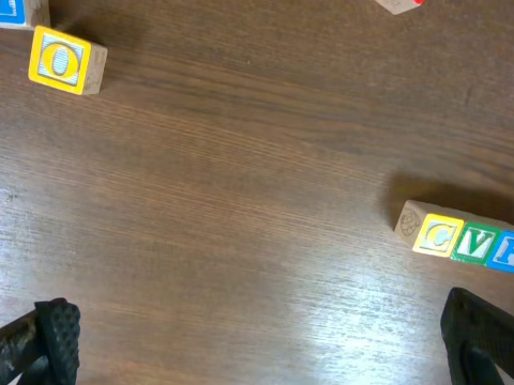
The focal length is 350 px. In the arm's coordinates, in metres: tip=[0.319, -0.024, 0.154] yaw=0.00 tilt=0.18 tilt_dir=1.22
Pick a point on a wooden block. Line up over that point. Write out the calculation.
Wooden block: pixel (67, 58)
Spot straight below the gripper: (235, 175)
Error right in the picture: about -0.095 m
Error up in the picture: about 0.077 m
Picture right, in the arm's axes = (cos(yaw), sin(yaw)) = (cos(0.00), sin(0.00)) = (1.000, 0.000)
Picture up, in the arm's axes = (-sin(yaw), cos(yaw)) = (0.000, 1.000)
Move = error right * picture right + error up * picture up = -0.095 * (1.000, 0.000) + 0.077 * (0.000, 1.000) = (-0.095, 0.077) m
Goal = tip + move = (0.319, -0.024) + (-0.095, 0.077) = (0.224, 0.053) m
Length of the move = sqrt((-0.095)^2 + 0.077^2) = 0.122 m
Lined up before the move (within 0.02 m)? 0.122 >= 0.02, so no
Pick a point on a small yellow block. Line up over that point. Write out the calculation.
Small yellow block: pixel (440, 228)
Spot straight below the gripper: (235, 175)
Error right in the picture: about 0.144 m
Error up in the picture: about -0.032 m
Picture right, in the arm's axes = (cos(yaw), sin(yaw)) = (cos(0.00), sin(0.00)) = (1.000, 0.000)
Picture up, in the arm's axes = (-sin(yaw), cos(yaw)) = (0.000, 1.000)
Move = error right * picture right + error up * picture up = 0.144 * (1.000, 0.000) + (-0.032) * (0.000, 1.000) = (0.144, -0.032) m
Goal = tip + move = (0.319, -0.024) + (0.144, -0.032) = (0.463, -0.056) m
Length of the move = sqrt(0.144^2 + (-0.032)^2) = 0.148 m
Lined up before the move (within 0.02 m)? 0.148 >= 0.02, so no
